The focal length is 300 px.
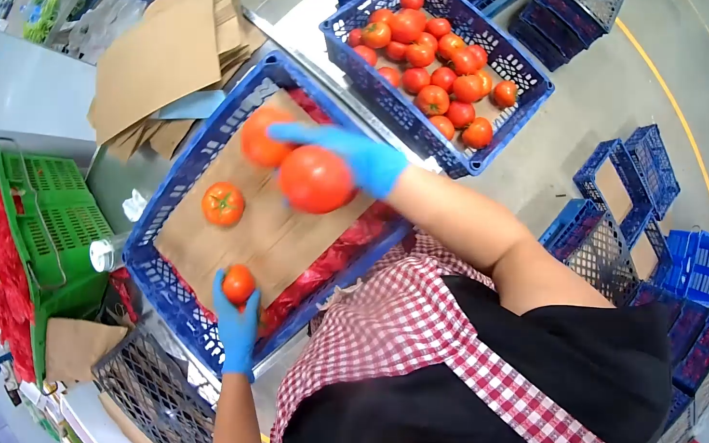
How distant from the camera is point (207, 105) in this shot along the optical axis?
0.567 m

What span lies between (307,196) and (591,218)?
4.713ft

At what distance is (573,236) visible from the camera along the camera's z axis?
3.695 ft

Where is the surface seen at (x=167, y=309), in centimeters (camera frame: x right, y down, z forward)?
(-37.1, 17.6, 48.3)

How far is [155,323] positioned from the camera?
2.220 feet

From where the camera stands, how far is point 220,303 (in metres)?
0.456

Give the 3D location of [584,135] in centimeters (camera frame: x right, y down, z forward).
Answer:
(128.0, -46.9, 123.5)

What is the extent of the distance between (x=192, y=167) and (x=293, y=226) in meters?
0.216

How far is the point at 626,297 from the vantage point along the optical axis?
100.7cm

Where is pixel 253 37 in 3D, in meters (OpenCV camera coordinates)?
(-0.234, -0.403, 0.539)

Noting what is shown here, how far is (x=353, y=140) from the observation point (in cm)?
30.5

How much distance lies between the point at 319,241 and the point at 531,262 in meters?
0.341

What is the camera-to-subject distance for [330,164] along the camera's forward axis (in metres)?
0.280

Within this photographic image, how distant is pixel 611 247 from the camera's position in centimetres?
97.1

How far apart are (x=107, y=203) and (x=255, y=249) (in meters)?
0.535

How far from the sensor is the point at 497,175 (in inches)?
52.61
